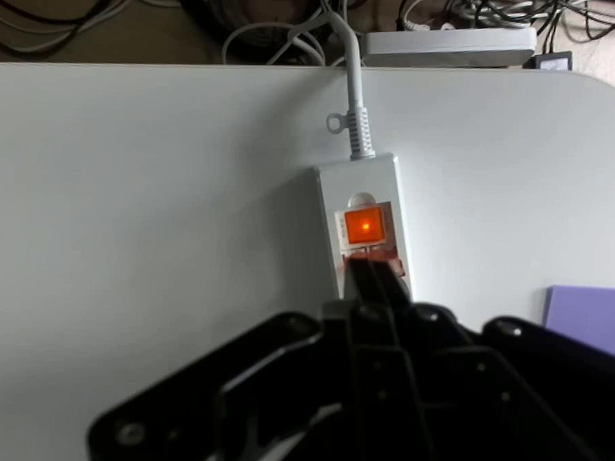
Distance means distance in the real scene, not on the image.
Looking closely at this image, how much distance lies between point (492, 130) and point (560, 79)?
0.05m

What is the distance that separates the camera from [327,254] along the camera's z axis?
0.34 m

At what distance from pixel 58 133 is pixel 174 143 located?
80 millimetres

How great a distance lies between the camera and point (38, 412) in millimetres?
367

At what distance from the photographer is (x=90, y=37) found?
1012 millimetres

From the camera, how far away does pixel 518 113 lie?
1.043ft

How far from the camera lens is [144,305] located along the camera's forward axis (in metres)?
0.35

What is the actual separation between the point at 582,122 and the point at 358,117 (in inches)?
5.53

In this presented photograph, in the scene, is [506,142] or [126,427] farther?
[506,142]

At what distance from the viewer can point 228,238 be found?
33.7 cm

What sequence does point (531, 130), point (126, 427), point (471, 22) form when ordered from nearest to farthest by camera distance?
point (126, 427)
point (531, 130)
point (471, 22)

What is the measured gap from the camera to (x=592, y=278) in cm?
33.6

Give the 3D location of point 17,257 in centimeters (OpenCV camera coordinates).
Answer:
(-20.6, 1.9, 34.6)

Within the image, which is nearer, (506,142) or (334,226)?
(334,226)

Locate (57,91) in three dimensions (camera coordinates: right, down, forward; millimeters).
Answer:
(-165, -92, 325)

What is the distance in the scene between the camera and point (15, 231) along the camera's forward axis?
0.34m

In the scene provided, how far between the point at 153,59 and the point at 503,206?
0.88m

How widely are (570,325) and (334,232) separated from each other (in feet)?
0.58

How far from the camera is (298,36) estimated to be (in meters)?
0.99

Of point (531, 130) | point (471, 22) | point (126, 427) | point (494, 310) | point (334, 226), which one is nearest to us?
point (126, 427)

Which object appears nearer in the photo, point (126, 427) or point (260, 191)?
point (126, 427)

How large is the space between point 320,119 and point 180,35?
806mm

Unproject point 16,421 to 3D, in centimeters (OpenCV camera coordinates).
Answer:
(-22.2, 14.6, 37.0)
